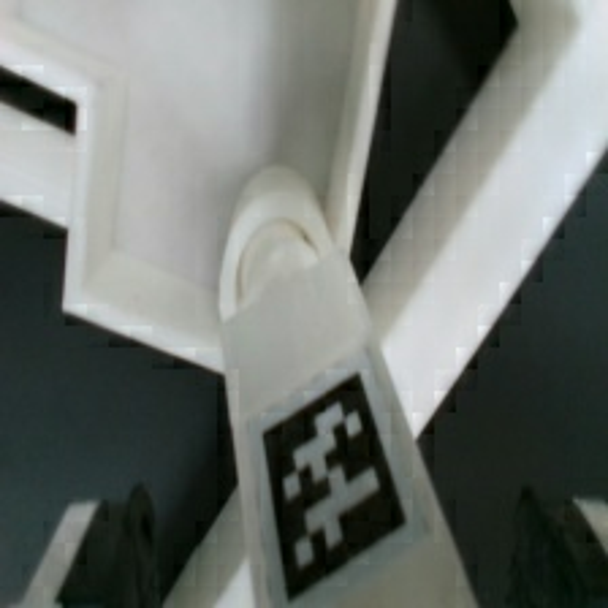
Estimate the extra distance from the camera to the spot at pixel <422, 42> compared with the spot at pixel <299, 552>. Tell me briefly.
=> Estimated 64 mm.
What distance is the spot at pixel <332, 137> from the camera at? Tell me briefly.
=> That's 137 mm.
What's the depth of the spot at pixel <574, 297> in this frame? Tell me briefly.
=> Roughly 158 mm.
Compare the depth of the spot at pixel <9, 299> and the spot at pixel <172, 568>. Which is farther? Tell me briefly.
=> Looks like the spot at pixel <172, 568>.
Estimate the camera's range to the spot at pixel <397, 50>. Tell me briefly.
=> Estimated at 135 mm.
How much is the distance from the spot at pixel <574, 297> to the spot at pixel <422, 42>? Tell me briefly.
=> They're about 79 mm apart.
